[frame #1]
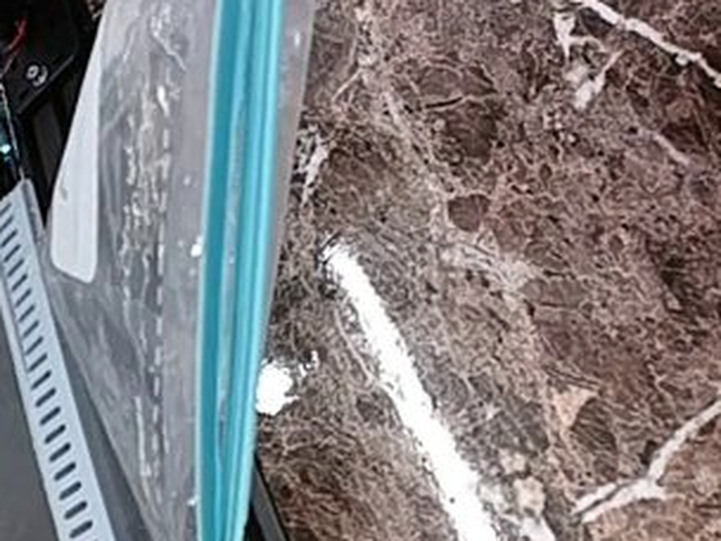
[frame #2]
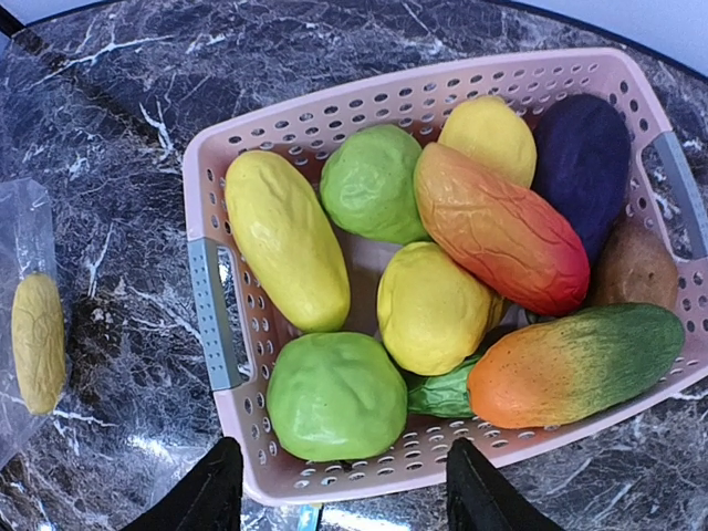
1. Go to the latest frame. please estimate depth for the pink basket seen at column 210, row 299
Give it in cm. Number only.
18.2
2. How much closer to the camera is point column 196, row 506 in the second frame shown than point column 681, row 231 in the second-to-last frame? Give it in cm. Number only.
21.0
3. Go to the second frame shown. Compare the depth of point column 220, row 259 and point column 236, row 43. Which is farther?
point column 236, row 43
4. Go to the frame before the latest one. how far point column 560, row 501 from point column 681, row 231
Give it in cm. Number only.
10.1
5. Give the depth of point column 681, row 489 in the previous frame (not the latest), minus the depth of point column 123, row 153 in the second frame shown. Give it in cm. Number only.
-5.7
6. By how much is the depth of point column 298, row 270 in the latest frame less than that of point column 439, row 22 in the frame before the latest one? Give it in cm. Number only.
13.9
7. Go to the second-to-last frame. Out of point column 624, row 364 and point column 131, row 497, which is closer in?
point column 624, row 364
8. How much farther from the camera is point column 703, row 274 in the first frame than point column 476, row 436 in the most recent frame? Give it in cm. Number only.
8.2
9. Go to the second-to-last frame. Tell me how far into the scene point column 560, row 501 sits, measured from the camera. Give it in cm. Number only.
27.0
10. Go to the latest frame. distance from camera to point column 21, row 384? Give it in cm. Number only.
22.4
